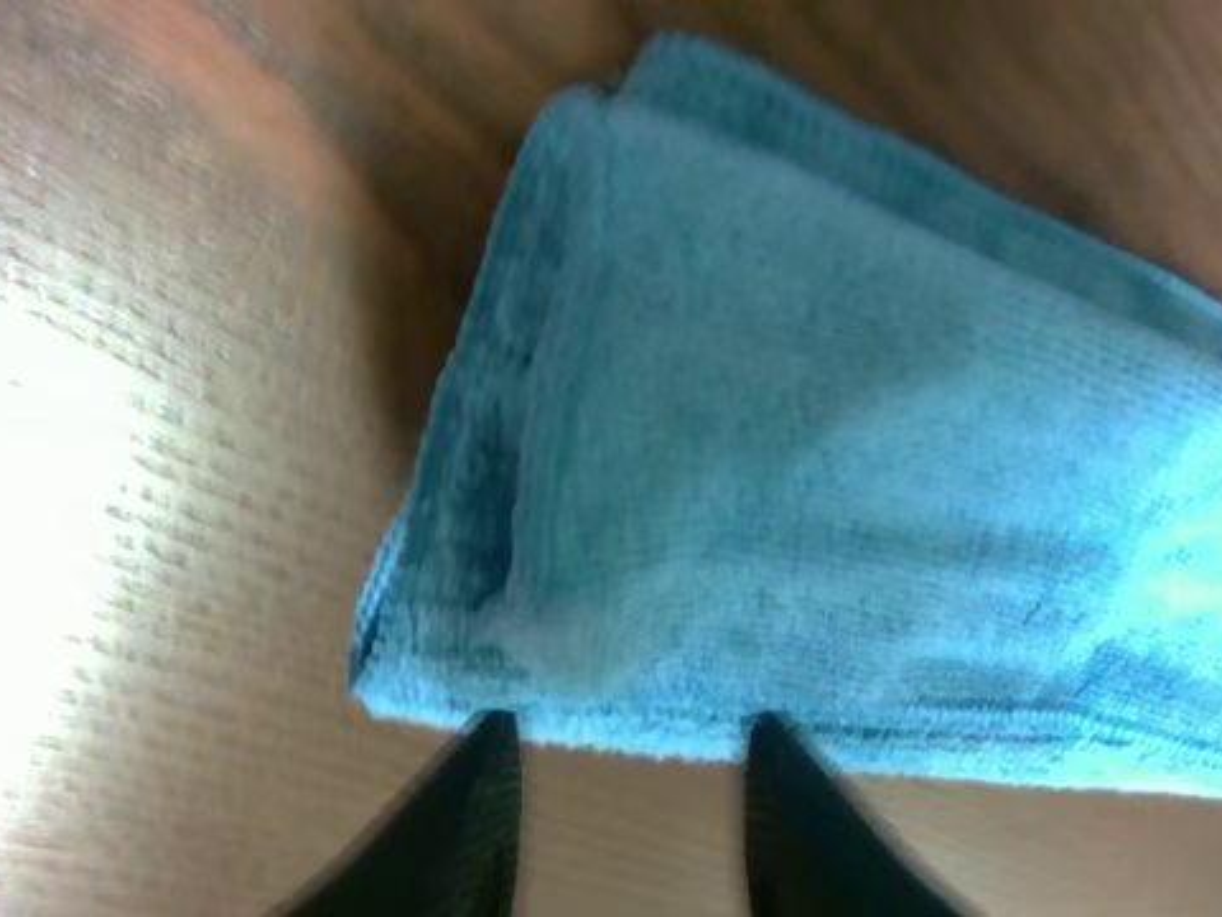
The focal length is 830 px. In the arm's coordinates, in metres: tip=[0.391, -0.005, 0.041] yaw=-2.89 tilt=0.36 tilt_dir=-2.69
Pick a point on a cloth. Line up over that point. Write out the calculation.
Cloth: pixel (877, 472)
Where the gripper would land: (546, 611)
Offset right in the image ≈ 0.059 m
Offset up in the image ≈ 0.013 m
Image right, in the arm's axes = (cos(yaw), sin(yaw)) = (cos(-2.89), sin(-2.89)) = (-0.969, -0.249)
Image up, in the arm's axes = (-sin(yaw), cos(yaw)) = (0.249, -0.969)
Move = offset right · image right + offset up · image up = 0.059 · (-0.969, -0.249) + 0.013 · (0.249, -0.969) = (-0.054, -0.027) m
New position = tip + move = (0.391, -0.005) + (-0.054, -0.027) = (0.337, -0.032) m
Distance to move = √((-0.054)² + (-0.027)²) = 0.060 m
Lined up already (within 0.02 m)? 0.060 ≥ 0.02, so no
